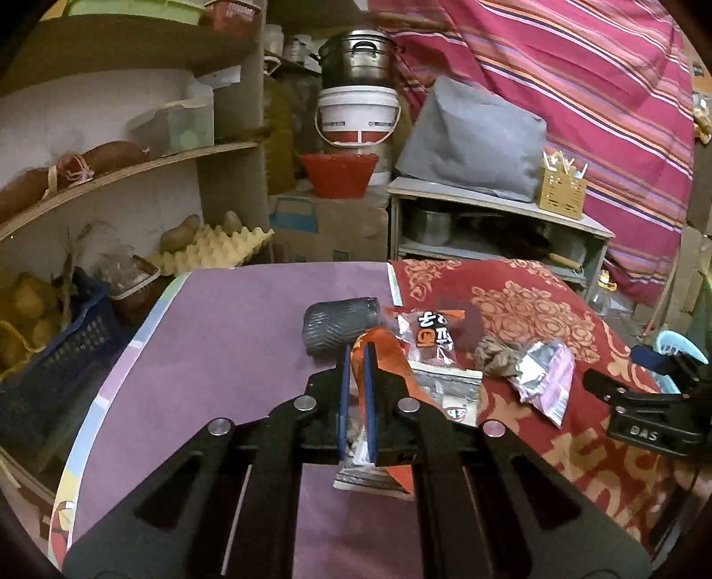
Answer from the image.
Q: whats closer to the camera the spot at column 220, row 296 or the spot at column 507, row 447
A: the spot at column 507, row 447
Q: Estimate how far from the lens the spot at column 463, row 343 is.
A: 29.1 centimetres
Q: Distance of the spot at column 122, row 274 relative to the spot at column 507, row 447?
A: 60.5 centimetres
